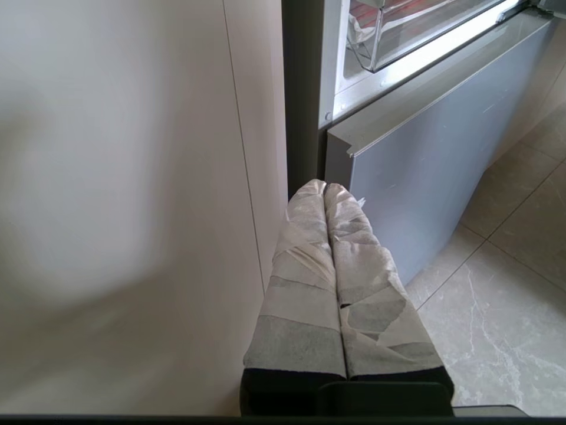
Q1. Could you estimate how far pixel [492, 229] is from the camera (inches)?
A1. 53.0

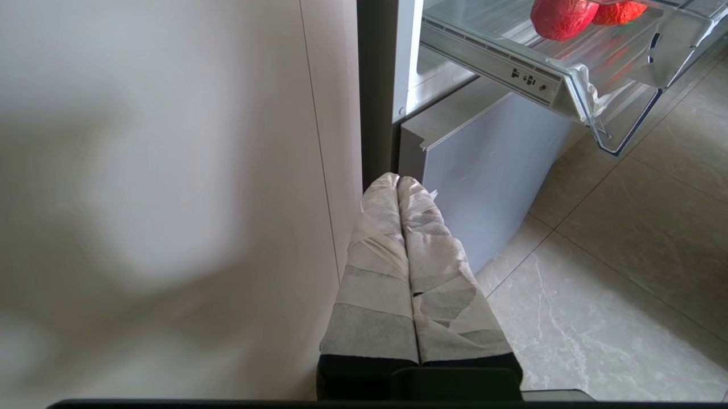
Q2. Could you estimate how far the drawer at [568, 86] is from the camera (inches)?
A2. 14.5

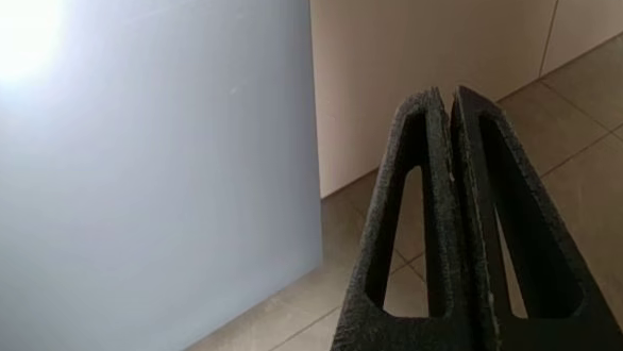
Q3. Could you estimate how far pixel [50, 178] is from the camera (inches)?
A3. 31.9

